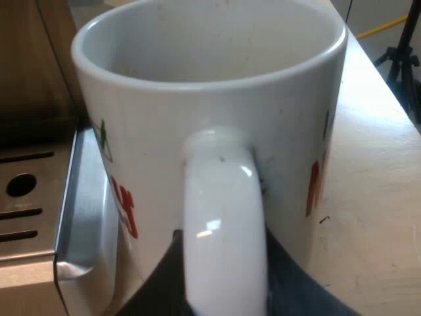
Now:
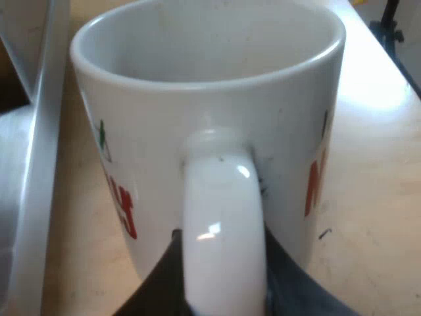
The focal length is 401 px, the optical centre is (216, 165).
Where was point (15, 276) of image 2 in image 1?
[106, 243]
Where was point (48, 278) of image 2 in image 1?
[120, 253]
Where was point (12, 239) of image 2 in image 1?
[103, 219]
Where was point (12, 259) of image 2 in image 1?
[104, 232]
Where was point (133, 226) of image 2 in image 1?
on the gripper
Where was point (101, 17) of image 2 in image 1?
moved
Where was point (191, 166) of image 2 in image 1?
moved
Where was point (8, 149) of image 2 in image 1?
[96, 159]
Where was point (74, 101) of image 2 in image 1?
hidden
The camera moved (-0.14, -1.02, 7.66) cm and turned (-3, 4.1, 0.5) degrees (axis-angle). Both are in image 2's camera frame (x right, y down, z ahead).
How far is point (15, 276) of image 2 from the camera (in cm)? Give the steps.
In image 1: (106, 243)
Lens distortion: small
Without the rotation = (106, 243) rotated by (3, -4.1, -0.5) degrees = (76, 224)
Parallax in x = 76 - 15 = 61 px
Pixels from centre = 76 - 216 = -140 px
Depth = (focal length * move right - pixels from centre * move ahead) / parallax = (401 * (-0.14) - (-140) * 7.66) / 61 = (-56.14 - (-1072.4)) / 61 = 1016.26 / 61 = 16.7 cm
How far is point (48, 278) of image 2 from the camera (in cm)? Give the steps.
In image 1: (120, 253)
Lens distortion: small
Without the rotation = (120, 253) rotated by (3, -4.1, -0.5) degrees = (91, 234)
Parallax in y = 234 - 278 = -44 px
Pixels from centre = 234 - 165 = 69 px
Depth = (focal length * move down - pixels from centre * move ahead) / parallax = (401 * (-1.02) - 69 * 7.66) / (-44) = (-409.02 - 528.54) / (-44) = -937.56 / (-44) = 21.3 cm
